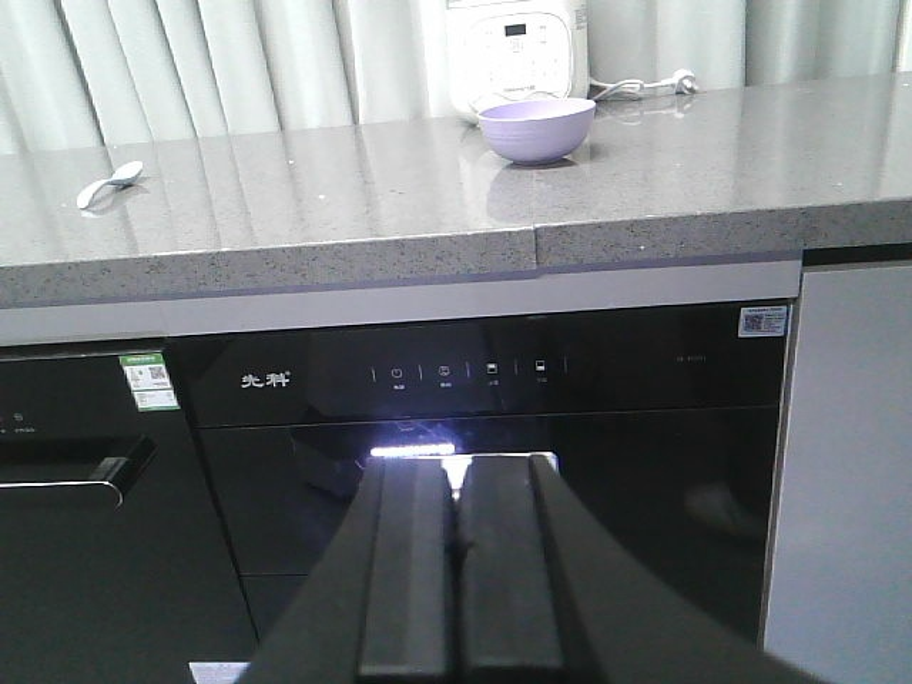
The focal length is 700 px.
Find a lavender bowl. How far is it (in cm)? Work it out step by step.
Position in the image: (530, 131)
Opposite edges: (484, 135), (589, 128)
Span in pixels = sqrt((589 - 484)^2 + (135 - 128)^2) = 105 px
Actual span: about 11.7 cm
Distance = focal length * actual span / span in pixels = 700 * 11.7 / 105 = 78.0 cm
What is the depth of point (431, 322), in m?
0.67
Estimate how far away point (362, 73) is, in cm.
118.7
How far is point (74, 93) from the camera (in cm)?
126.3
